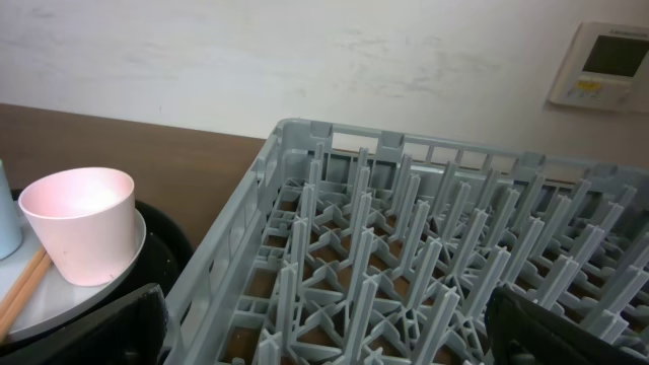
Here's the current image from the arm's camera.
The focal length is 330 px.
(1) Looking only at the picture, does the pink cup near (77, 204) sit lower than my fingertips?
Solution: no
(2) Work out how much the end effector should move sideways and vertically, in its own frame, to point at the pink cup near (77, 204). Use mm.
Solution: 216 mm to the left, 66 mm down
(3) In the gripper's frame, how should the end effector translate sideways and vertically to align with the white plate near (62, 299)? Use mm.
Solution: 218 mm to the left, 132 mm down
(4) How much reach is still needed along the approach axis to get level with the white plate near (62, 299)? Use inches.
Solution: 5.3 in
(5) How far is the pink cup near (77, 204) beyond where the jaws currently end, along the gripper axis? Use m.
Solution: 0.179 m
